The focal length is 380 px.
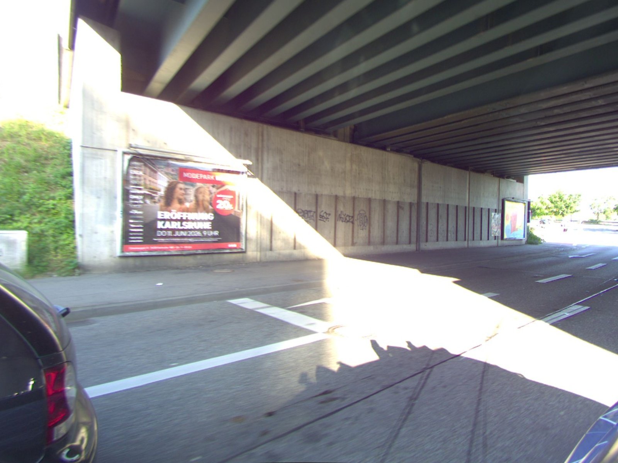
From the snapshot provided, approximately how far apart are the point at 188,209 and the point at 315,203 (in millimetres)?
5147

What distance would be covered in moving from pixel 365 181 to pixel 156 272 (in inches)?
384

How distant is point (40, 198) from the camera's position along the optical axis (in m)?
11.0

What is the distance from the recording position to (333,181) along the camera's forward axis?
15214 mm

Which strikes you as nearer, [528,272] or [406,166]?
[528,272]

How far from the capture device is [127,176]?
9.98m

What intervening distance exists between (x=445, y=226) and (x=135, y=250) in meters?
16.4

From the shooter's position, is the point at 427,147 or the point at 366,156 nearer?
the point at 366,156

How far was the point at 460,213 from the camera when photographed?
72.9 ft

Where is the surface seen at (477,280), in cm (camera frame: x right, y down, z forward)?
(469, 131, 1076)

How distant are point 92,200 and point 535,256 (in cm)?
1974

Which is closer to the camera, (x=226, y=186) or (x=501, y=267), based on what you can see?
(x=226, y=186)

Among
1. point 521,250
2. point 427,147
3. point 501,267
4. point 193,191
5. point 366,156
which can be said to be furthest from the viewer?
point 521,250

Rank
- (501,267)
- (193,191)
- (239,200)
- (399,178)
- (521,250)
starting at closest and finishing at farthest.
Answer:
(193,191), (239,200), (501,267), (399,178), (521,250)

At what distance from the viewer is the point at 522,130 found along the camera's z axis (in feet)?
51.2

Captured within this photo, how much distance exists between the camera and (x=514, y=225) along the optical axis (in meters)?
27.2

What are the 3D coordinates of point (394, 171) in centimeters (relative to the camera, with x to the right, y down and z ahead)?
(399, -270, 1791)

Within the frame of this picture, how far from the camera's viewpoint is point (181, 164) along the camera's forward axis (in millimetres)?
10987

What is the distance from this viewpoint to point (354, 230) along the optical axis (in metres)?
16.1

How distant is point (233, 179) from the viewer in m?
12.1

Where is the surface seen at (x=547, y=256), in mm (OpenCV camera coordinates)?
(12018, 1191, 19489)

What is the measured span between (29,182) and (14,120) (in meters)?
4.68

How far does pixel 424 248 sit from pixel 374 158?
18.1 ft
